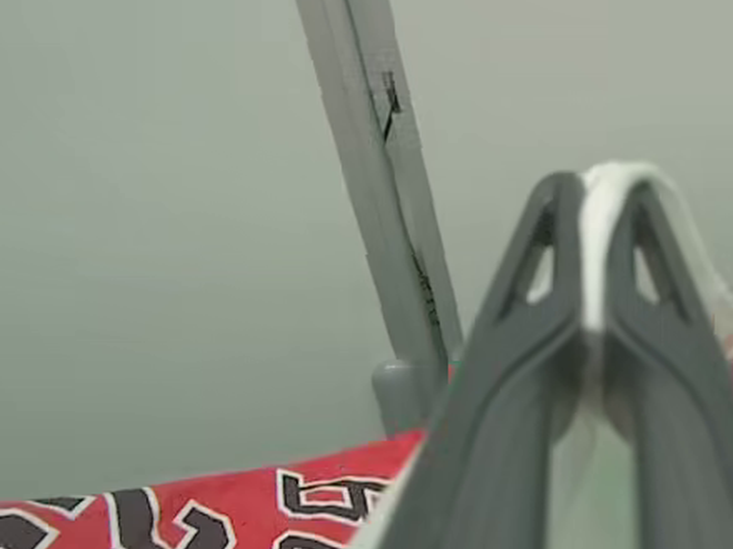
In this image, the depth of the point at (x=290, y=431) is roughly 0.816 m.
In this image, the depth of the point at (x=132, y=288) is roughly 0.770 m.
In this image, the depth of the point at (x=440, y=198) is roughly 0.672 m.
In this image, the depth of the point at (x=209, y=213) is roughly 0.720 m.
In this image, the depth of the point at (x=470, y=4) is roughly 0.588 m.
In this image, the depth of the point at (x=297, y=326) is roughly 0.760 m.
